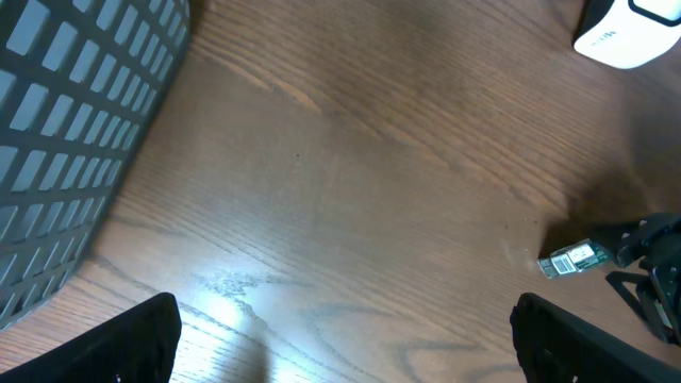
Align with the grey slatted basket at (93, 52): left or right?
Left.
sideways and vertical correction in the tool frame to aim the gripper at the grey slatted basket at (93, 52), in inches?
Left by 6.1 in / up by 2.2 in.
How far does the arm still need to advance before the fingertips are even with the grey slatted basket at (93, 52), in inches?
Around 6.3 in.
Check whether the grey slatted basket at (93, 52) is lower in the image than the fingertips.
No.
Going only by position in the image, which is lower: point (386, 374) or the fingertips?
Point (386, 374).
